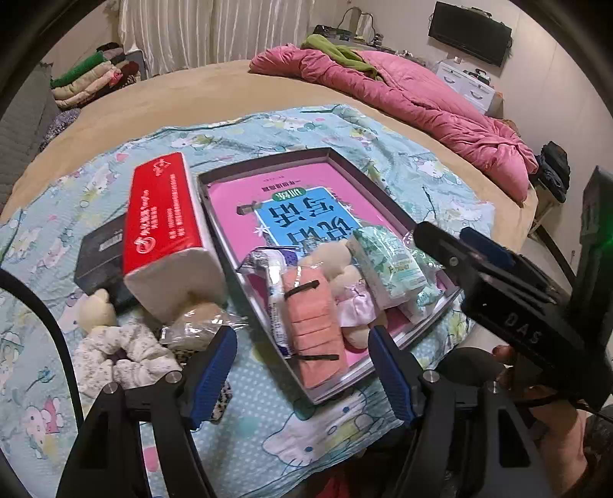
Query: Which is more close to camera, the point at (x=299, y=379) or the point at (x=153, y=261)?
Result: The point at (x=153, y=261)
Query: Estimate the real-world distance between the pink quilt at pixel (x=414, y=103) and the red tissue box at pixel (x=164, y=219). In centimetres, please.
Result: ~80.5 centimeters
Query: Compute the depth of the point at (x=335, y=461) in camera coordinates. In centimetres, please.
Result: ~16.5 centimeters
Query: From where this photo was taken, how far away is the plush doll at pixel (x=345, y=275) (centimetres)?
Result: ~20.7 centimeters
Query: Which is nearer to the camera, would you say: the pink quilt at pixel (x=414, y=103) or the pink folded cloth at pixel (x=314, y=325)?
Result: The pink folded cloth
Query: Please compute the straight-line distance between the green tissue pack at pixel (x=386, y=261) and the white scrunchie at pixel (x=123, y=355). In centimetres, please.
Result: ~23.6 centimeters
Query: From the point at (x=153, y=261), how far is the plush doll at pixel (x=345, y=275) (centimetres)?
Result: ~15.7 centimeters
